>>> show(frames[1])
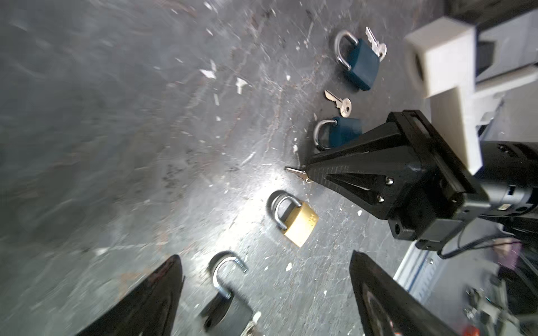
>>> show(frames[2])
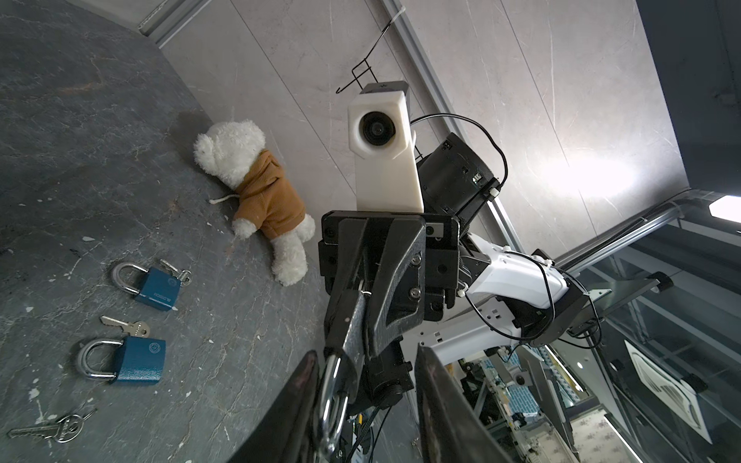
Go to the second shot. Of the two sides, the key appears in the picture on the left.
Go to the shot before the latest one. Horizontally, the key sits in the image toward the right.
